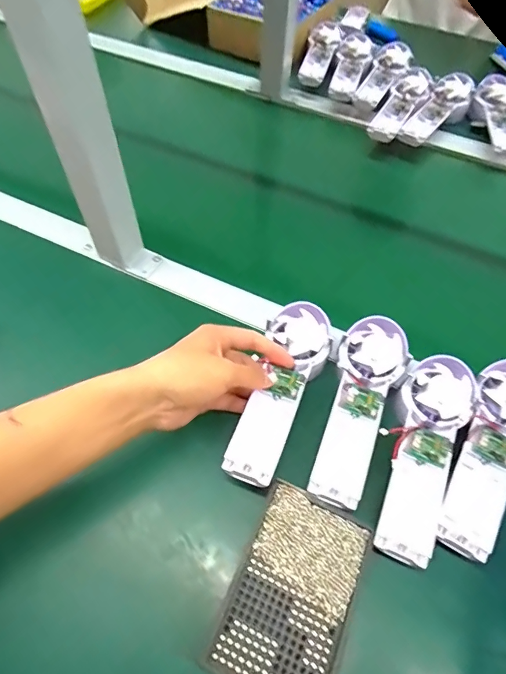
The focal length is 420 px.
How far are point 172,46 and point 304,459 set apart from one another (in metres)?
0.90

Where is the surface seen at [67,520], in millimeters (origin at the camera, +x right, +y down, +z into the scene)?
(-173, 171, 394)

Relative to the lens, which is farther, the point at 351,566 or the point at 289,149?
the point at 289,149

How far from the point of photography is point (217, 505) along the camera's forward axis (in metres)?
0.42

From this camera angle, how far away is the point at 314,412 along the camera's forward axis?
0.38 m

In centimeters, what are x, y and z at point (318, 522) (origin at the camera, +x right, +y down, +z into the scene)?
(5.2, 14.9, 34.0)

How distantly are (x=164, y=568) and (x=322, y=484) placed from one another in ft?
0.59

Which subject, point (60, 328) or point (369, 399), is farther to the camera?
point (60, 328)

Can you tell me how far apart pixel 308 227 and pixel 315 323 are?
38.9cm

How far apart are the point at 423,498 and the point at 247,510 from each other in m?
0.17

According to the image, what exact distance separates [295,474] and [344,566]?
2.99 inches

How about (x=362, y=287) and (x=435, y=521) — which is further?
(x=362, y=287)

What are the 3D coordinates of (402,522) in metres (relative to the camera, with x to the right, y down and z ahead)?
(0.119, 0.148, 0.336)

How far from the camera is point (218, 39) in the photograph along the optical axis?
2.634 ft

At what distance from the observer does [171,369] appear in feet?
1.08

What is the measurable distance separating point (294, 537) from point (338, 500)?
4.6 centimetres

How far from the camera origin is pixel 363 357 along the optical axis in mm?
404

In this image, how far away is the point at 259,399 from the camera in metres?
0.39

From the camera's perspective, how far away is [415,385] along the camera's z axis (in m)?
0.40

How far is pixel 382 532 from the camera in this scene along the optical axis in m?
0.33

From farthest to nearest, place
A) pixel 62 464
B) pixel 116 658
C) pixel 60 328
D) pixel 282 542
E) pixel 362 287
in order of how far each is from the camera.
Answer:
pixel 362 287 → pixel 60 328 → pixel 116 658 → pixel 282 542 → pixel 62 464

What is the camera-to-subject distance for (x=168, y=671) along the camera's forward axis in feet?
1.21

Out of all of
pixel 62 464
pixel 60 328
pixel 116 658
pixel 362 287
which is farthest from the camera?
pixel 362 287
